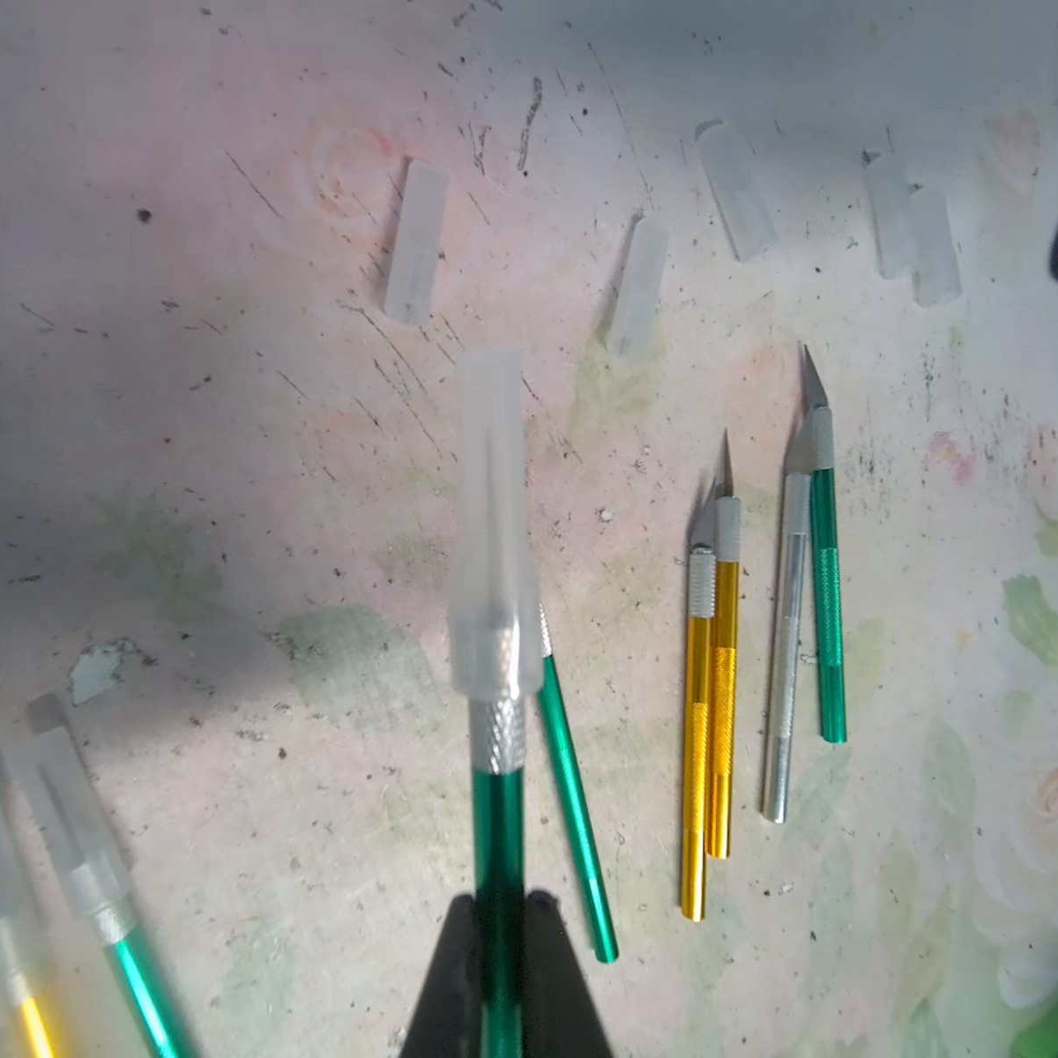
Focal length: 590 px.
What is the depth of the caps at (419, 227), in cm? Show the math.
Physical span ≈ 4.3 cm
Opposite edges: (404, 323), (430, 163)
Apparent span = √((430 - 404)² + (323 - 163)²) = 162 px
Depth = focal length · physical span / apparent span = 590 · 4.3 / 162 = 15.7 cm
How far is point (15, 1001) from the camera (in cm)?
13.7
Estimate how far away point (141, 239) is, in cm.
14.2
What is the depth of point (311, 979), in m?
0.159
